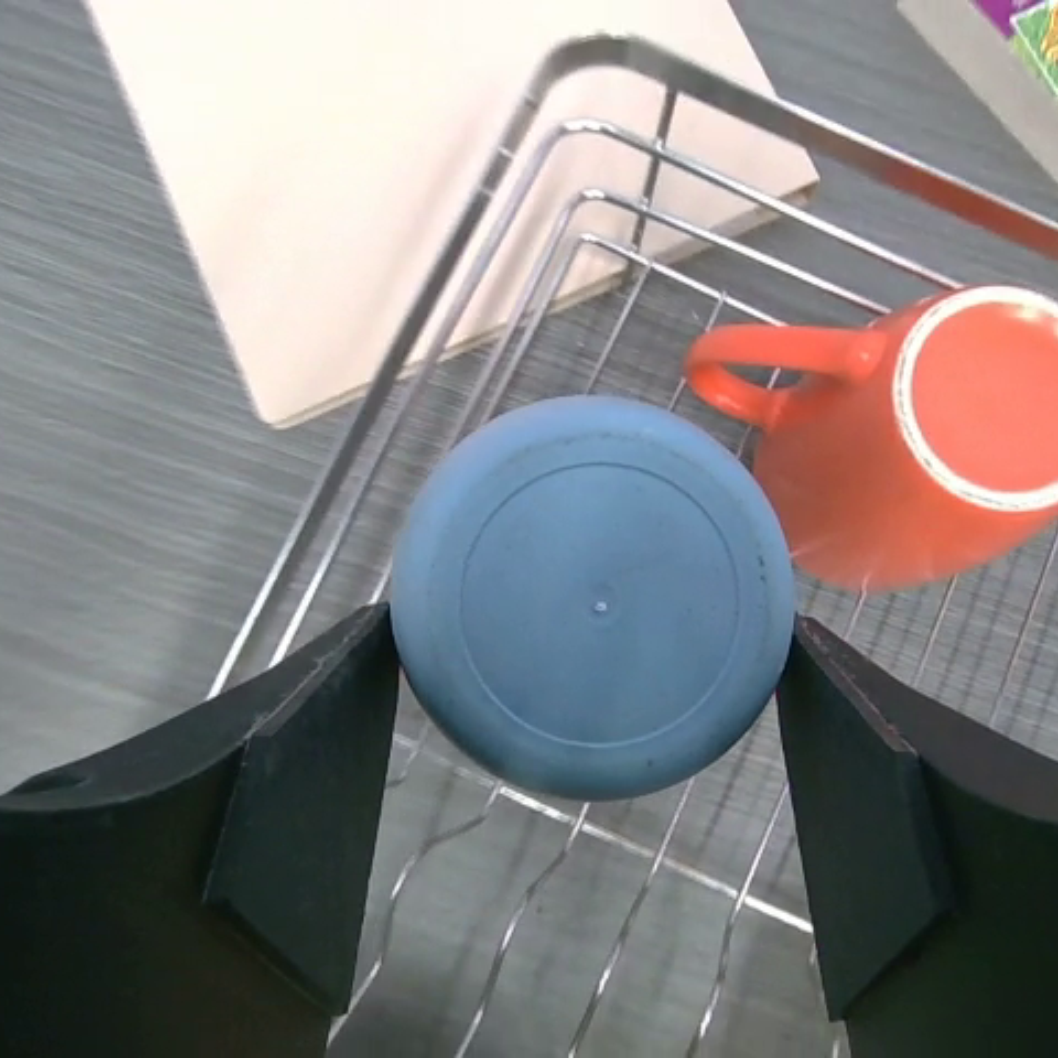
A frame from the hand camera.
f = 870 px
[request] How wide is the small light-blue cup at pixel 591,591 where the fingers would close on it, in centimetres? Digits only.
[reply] 5.5
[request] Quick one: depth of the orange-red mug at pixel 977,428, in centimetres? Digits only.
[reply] 20.9
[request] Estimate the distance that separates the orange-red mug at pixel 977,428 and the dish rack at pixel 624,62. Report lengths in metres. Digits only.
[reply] 0.140
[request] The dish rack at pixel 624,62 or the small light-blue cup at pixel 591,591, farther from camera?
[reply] dish rack
